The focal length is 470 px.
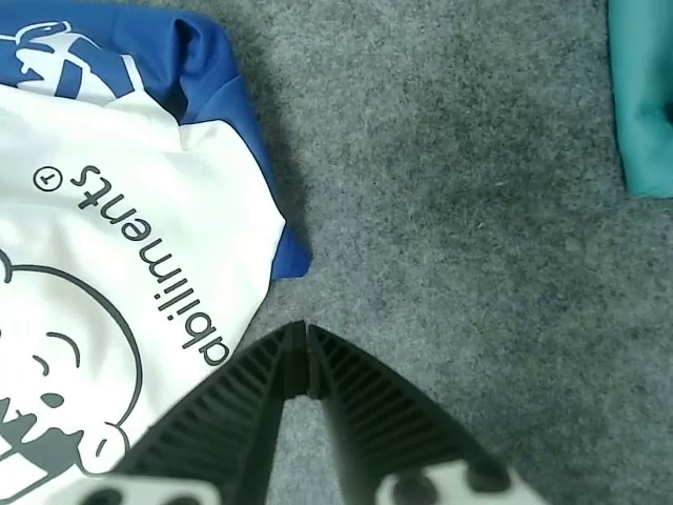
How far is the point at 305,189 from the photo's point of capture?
260mm

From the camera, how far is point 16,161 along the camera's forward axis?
0.207 m

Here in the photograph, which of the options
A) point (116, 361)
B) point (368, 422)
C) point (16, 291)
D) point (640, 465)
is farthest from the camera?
point (640, 465)

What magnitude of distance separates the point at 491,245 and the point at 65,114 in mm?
213

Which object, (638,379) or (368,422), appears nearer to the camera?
(368,422)

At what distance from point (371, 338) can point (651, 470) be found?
157mm

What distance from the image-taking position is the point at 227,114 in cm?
22.1

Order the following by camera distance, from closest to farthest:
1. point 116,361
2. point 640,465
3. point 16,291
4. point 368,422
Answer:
point 368,422
point 16,291
point 116,361
point 640,465

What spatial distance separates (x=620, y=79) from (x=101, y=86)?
240 mm

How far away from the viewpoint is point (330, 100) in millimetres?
259

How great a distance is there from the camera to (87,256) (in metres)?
0.213

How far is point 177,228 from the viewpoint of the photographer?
22.5 centimetres

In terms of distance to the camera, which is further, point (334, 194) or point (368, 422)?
point (334, 194)

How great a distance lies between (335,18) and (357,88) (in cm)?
4.0

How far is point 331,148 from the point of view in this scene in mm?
259

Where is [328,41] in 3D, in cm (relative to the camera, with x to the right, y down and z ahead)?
(-0.3, -11.6, 26.0)

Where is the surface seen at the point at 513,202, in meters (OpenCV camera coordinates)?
(0.094, -0.027, 0.250)

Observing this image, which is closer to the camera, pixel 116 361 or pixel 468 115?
pixel 116 361

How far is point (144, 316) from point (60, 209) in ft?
0.196

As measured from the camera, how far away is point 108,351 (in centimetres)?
21.8

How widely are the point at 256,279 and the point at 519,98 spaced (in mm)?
166

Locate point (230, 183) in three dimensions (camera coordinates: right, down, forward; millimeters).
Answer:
(-49, -33, 225)

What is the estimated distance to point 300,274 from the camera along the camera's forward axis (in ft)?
0.821
